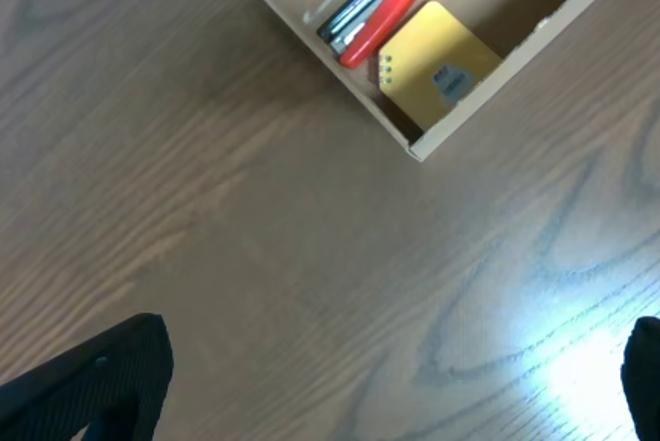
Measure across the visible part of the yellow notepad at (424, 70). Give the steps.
True size ≈ 7.8 cm
Endpoints: (394, 101), (466, 29)
Apparent size = √((466 − 394)² + (101 − 29)²) = 102 px
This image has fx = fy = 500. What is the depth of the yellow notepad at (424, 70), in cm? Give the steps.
Distance from the camera = focal length × true size / apparent size = 500 × 7.8 / 102 = 38.2 cm
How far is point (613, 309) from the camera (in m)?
0.362
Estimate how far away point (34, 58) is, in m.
0.448
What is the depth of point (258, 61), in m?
0.416
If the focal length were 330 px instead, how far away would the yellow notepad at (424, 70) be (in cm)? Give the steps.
Distance from the camera = focal length × true size / apparent size = 330 × 7.8 / 102 = 25.2 cm
